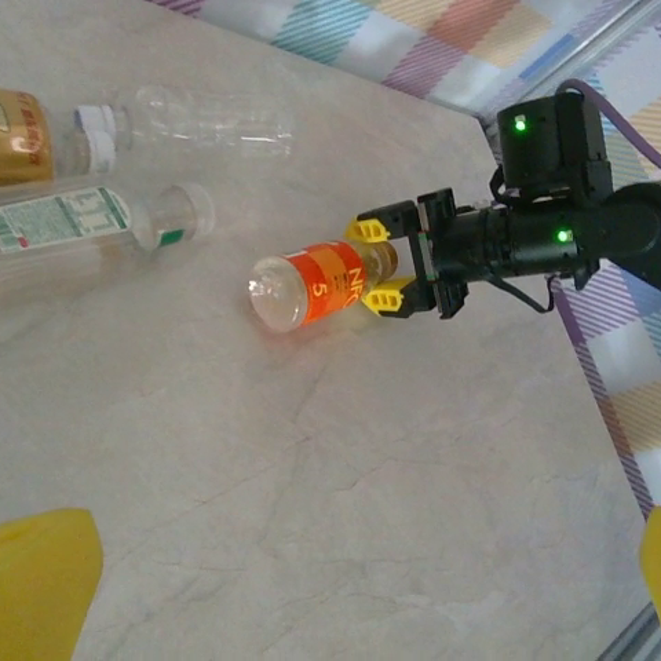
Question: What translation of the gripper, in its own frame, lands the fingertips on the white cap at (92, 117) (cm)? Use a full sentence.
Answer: In the gripper's frame, the offset from the fingertips to the white cap at (92, 117) is 18.8 cm left, 4.3 cm up and 33.0 cm forward.

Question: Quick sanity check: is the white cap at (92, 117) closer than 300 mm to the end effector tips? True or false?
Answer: False.

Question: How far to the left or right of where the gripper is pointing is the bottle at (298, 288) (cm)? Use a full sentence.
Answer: To line the gripper up with the bottle at (298, 288), it needs to move 4.8 cm left.

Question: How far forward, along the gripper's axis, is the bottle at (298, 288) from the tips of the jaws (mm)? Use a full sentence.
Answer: Ignoring sideways offset, the bottle at (298, 288) is ahead of the fingertips along the gripper's pointing direction by 296 mm.

